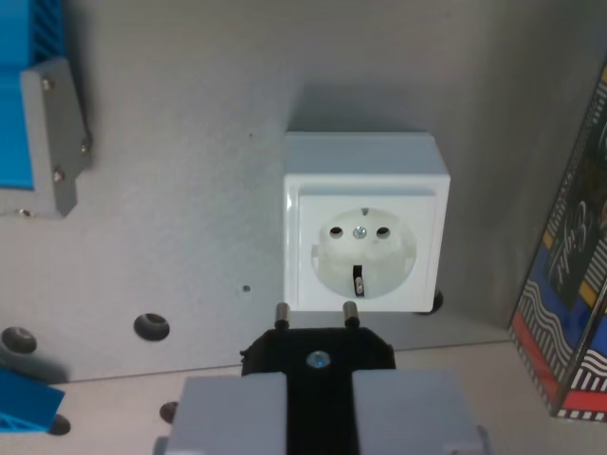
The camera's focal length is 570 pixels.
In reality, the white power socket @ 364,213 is 6.0 centimeters wide.
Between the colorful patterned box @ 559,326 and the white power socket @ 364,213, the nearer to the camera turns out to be the white power socket.
